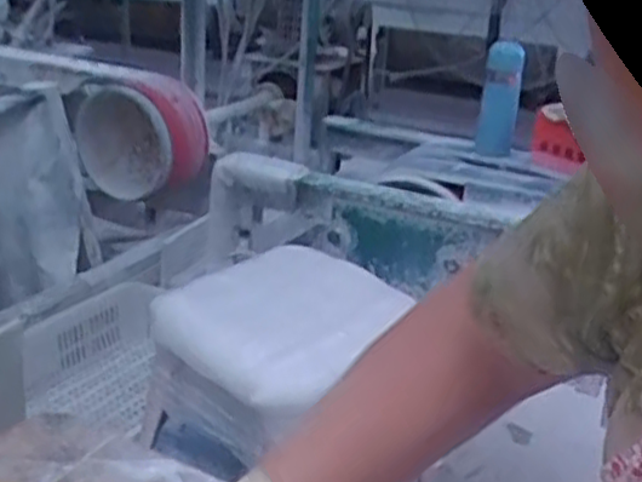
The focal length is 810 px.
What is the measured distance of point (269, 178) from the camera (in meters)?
1.46

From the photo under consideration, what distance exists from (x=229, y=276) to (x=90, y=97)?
1.11m

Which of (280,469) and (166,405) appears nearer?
(280,469)

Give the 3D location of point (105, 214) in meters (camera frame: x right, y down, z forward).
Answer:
(-0.573, -0.069, 2.164)

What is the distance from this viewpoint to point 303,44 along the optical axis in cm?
235.4

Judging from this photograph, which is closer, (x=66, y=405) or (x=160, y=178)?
(x=66, y=405)

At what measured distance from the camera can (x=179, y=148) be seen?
7.519 feet

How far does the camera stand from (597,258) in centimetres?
31.7

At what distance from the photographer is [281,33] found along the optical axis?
2.73 meters

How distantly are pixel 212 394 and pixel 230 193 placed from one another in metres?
0.61

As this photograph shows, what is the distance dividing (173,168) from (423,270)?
1019 millimetres

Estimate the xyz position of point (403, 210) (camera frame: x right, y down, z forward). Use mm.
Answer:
(142, -53, 1403)

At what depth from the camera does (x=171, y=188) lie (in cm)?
219.5

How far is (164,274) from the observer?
6.568 ft

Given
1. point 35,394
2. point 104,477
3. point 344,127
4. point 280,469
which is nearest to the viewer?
point 280,469

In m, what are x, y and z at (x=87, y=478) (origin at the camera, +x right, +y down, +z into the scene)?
(-0.160, 0.163, 0.554)

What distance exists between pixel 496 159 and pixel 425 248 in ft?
1.01

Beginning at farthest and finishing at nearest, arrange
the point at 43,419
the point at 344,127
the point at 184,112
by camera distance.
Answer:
the point at 184,112, the point at 344,127, the point at 43,419

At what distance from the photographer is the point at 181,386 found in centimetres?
115.3

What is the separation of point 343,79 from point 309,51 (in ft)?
1.32

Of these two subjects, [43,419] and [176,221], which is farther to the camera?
[176,221]

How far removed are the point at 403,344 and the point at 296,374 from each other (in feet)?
2.27

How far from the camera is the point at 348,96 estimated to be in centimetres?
276.8
